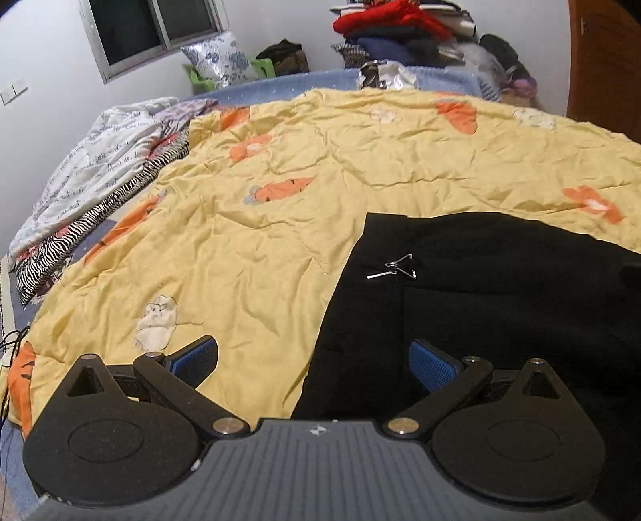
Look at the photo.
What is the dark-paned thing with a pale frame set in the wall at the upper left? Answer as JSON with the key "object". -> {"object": "window"}
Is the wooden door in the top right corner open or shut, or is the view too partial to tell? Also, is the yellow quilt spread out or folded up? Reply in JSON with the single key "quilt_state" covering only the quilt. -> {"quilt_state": "spread out"}
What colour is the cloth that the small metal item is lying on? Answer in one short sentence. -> The cloth is black.
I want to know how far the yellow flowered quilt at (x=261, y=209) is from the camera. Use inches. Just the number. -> 13.9
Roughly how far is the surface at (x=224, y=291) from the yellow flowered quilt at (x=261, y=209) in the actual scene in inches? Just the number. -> 4.9
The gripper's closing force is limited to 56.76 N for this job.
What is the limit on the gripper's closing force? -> 56.76 N
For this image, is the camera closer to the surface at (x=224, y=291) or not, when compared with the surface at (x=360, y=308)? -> No
